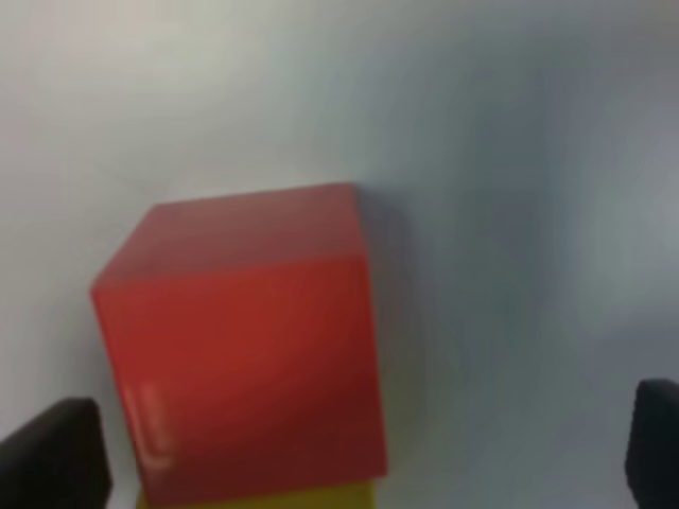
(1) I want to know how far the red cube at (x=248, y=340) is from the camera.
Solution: 10.6 cm
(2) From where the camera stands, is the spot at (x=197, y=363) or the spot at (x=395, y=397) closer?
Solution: the spot at (x=197, y=363)
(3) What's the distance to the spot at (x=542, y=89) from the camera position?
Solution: 14.4 cm
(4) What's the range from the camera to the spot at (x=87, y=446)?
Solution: 11.2 cm
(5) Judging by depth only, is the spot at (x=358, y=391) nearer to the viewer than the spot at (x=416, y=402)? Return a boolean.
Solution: true
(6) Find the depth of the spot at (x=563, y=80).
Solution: 14.3 cm
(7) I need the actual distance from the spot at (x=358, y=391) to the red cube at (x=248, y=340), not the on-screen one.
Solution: 2.1 cm
